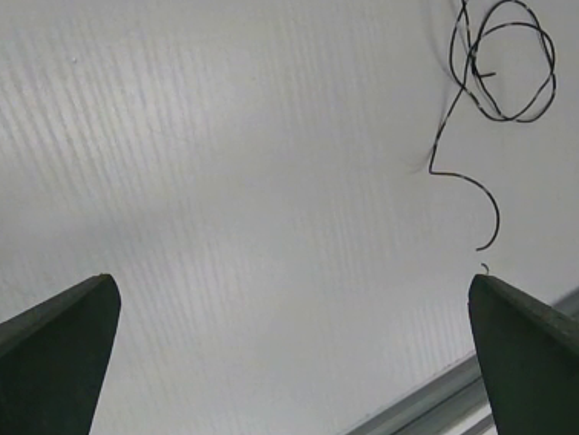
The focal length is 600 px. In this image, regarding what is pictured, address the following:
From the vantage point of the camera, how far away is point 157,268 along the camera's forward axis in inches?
9.76

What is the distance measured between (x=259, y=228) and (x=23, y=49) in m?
0.12

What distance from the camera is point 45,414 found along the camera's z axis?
10.6 centimetres

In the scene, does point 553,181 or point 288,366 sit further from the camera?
point 553,181

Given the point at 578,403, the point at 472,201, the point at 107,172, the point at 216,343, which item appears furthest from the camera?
the point at 472,201

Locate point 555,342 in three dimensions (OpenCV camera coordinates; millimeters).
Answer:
(44, 21, 98)

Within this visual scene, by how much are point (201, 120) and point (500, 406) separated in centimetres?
17.1

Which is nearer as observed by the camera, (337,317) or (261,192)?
(261,192)

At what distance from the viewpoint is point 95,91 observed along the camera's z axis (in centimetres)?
22.5

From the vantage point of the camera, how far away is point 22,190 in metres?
0.22

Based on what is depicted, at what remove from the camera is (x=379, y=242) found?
12.35 inches

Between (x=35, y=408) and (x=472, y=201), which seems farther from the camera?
(x=472, y=201)

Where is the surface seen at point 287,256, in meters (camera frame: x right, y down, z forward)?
(-0.004, 0.019, 0.283)

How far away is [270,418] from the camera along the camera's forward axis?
0.29 metres

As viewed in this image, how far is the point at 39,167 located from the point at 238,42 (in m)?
0.10

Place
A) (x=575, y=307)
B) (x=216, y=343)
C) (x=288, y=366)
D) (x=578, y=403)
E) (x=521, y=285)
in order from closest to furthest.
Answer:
(x=578, y=403) → (x=216, y=343) → (x=288, y=366) → (x=521, y=285) → (x=575, y=307)

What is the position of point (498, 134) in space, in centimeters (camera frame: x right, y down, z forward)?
(12.2, -4.9, 35.3)

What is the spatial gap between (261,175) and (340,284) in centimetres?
7.4

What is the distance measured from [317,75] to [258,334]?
0.411 feet

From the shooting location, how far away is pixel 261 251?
27.4 centimetres

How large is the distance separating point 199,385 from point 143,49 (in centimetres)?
14.7

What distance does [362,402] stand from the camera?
12.76 inches

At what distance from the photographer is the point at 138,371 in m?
0.25
